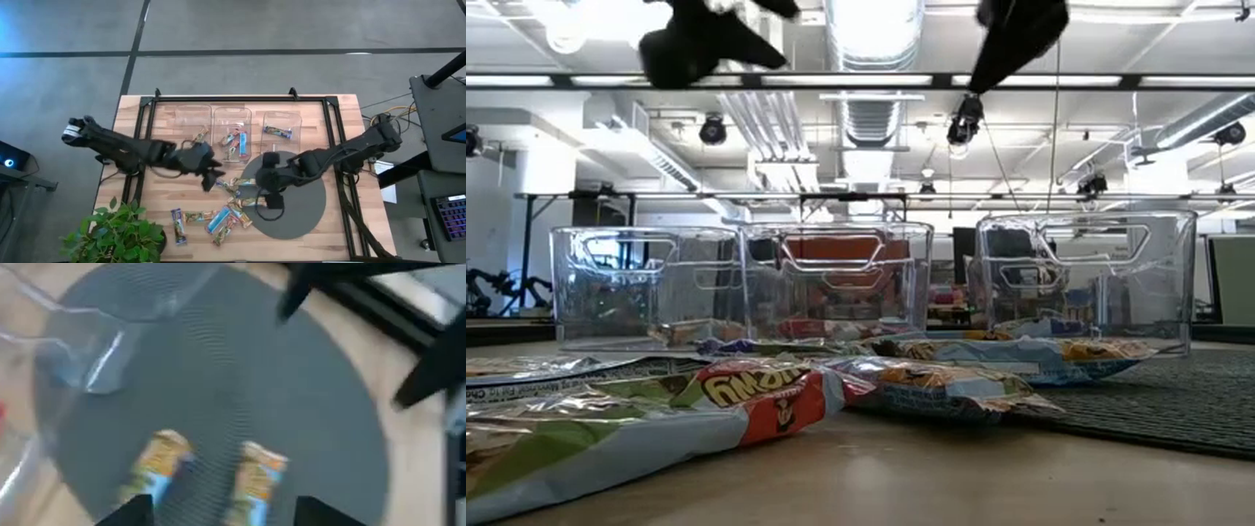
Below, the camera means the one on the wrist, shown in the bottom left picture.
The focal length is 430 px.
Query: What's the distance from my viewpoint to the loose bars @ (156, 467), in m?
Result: 0.33 m
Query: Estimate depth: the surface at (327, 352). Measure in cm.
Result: 56 cm
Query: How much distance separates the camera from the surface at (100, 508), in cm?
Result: 31 cm
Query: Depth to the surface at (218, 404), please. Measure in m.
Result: 0.42 m
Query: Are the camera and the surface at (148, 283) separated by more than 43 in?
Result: no
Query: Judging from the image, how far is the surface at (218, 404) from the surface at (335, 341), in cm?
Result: 23 cm
